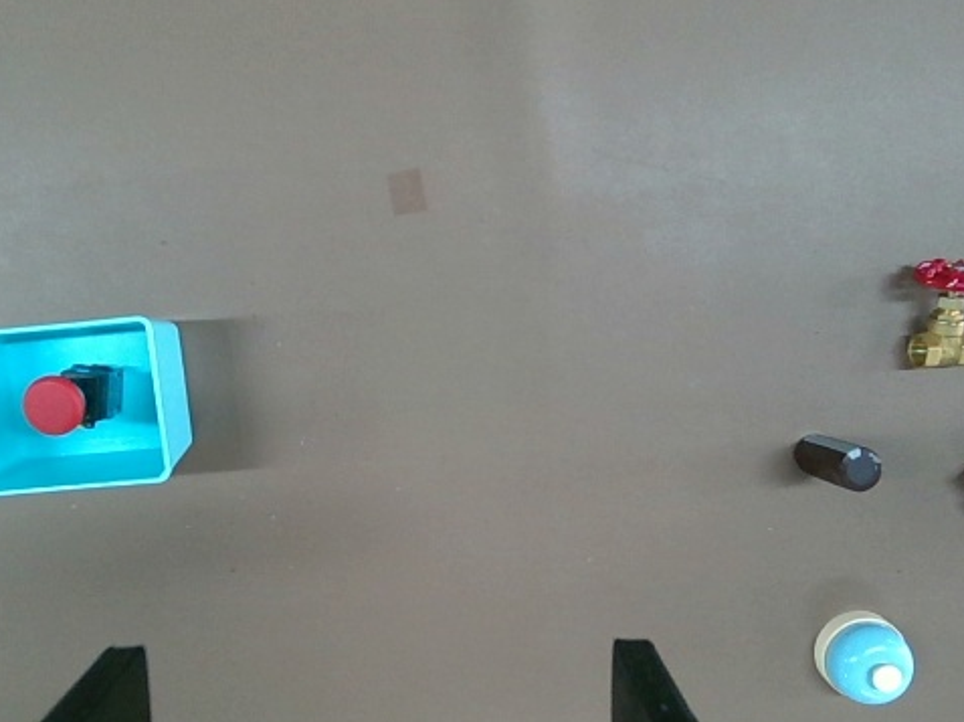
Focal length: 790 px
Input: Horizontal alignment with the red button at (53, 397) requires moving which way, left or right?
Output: Left, no doubt.
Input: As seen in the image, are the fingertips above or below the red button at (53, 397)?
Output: The fingertips appear below the red button at (53, 397) in the image.
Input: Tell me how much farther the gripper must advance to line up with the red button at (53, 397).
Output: It's 0.327 m.
